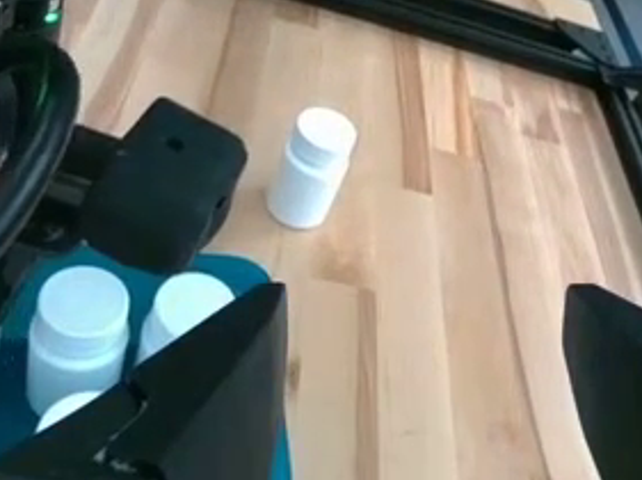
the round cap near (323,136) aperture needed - 1.3 inches
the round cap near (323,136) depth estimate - 17.0 inches
